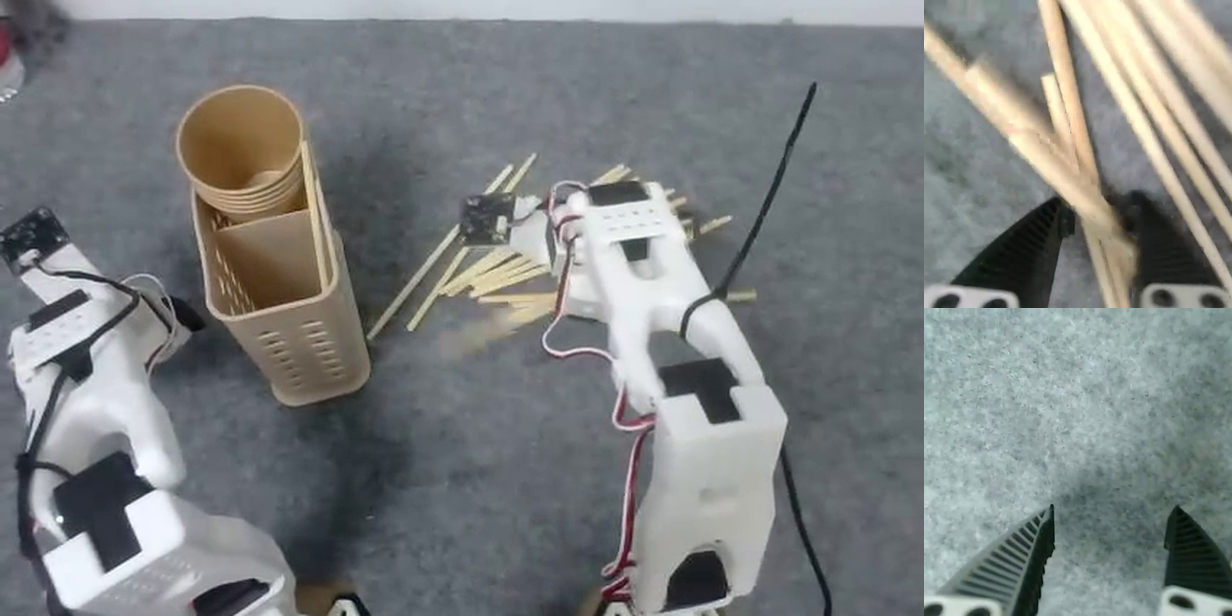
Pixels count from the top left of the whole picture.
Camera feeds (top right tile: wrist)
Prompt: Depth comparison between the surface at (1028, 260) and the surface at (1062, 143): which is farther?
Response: Looks like the surface at (1062, 143).

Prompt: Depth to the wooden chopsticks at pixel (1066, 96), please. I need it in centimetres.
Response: It's 10.5 cm away.

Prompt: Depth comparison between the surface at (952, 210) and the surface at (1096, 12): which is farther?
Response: I think the surface at (952, 210).

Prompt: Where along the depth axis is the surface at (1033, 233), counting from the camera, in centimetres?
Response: Around 10.3 cm.

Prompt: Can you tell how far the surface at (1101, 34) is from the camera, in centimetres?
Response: Its depth is about 10.1 cm.

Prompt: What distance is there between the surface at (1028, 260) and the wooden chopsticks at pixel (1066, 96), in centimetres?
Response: That's roughly 5.6 cm.

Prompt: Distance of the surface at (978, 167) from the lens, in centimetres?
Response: It's 11.8 cm away.

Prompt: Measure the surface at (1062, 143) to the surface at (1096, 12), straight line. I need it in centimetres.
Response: About 4.8 cm, straight-line.

